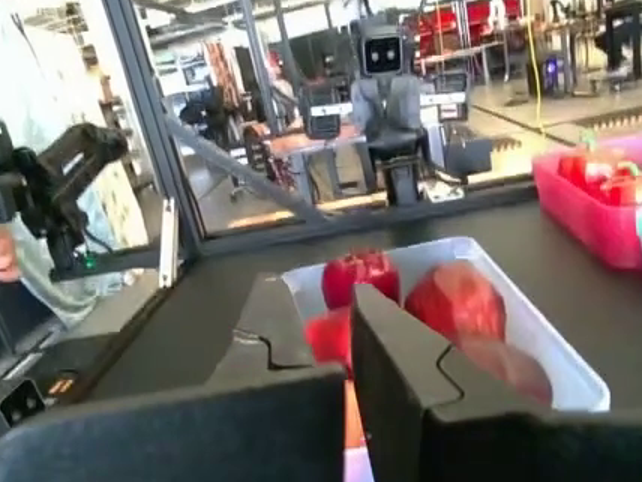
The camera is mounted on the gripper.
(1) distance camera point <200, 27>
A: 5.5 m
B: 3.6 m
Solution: B
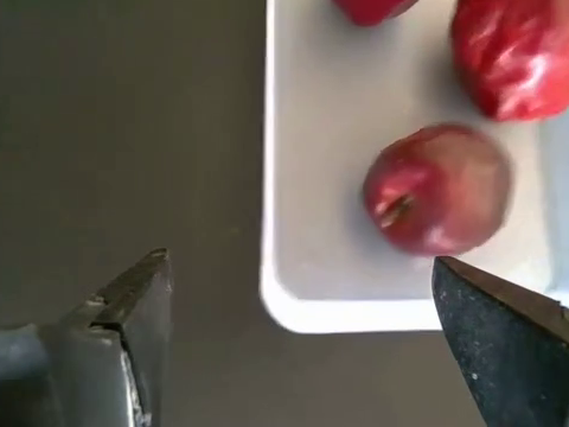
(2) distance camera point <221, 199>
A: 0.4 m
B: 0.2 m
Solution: B
